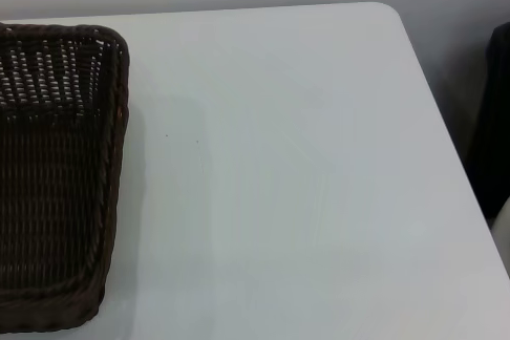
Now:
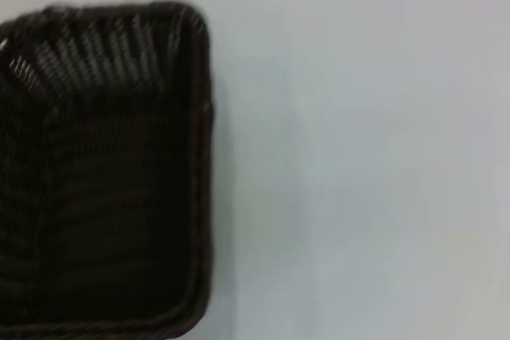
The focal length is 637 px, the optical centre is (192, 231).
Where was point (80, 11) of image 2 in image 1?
[9, 27]
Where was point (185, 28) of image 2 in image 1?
[107, 52]
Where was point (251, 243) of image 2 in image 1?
[155, 251]
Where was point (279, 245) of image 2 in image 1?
[182, 253]
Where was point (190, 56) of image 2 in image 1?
[110, 77]
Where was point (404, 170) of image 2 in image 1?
[299, 196]
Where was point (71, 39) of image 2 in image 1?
out of view
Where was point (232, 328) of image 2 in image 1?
[130, 327]
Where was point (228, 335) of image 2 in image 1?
[125, 332]
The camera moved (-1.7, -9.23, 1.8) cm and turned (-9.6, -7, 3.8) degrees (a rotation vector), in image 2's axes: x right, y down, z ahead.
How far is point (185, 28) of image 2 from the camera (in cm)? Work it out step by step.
Match in image 1: (107, 52)
Lens distortion: small
Without the rotation = (107, 52) rotated by (9.6, 7, -3.8) degrees = (167, -64)
Parallax in y = -64 - 28 = -92 px
Pixels from centre = -64 - 231 = -295 px
Depth = (focal length * move down - pixels from centre * move ahead) / parallax = (637 * (-9.23) - (-295) * 1.8) / (-92) = (-5879.51 - (-531)) / (-92) = -5348.51 / (-92) = 58.1 cm
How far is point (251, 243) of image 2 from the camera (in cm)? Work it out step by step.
Match in image 1: (155, 251)
Lens distortion: small
Without the rotation = (155, 251) rotated by (9.6, 7, -3.8) degrees = (231, 143)
Parallax in y = 143 - 243 = -100 px
Pixels from centre = 143 - 231 = -88 px
Depth = (focal length * move down - pixels from centre * move ahead) / parallax = (637 * (-9.23) - (-88) * 1.8) / (-100) = (-5879.51 - (-158.4)) / (-100) = -5721.11 / (-100) = 57.2 cm
